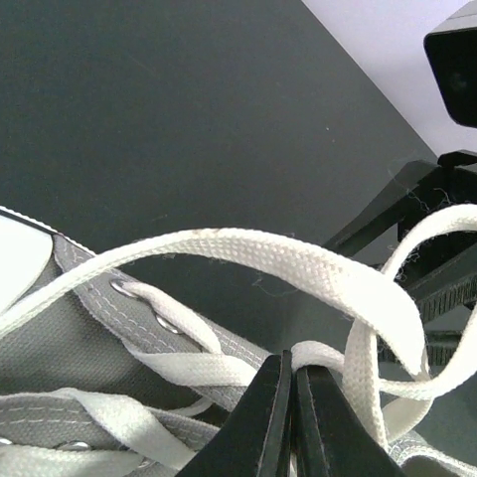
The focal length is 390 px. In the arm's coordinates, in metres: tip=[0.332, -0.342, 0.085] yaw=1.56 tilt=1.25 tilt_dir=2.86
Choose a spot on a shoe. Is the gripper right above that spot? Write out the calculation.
Shoe: pixel (102, 378)
Where the gripper would land: (292, 376)
Gap right in the image ≈ -0.035 m
Gap up in the image ≈ 0.001 m
Image right, in the arm's axes = (cos(yaw), sin(yaw)) = (cos(1.56), sin(1.56)) = (0.011, 1.000)
Image up, in the arm's axes = (-sin(yaw), cos(yaw)) = (-1.000, 0.011)
Move = gap right * image right + gap up * image up = -0.035 * (0.011, 1.000) + 0.001 * (-1.000, 0.011) = (-0.001, -0.035) m
New position = tip + move = (0.332, -0.342) + (-0.001, -0.035) = (0.331, -0.377) m
Length of the move = sqrt((-0.001)^2 + (-0.035)^2) = 0.035 m
Lined up (within 0.02 m)? 0.035 >= 0.02, so no
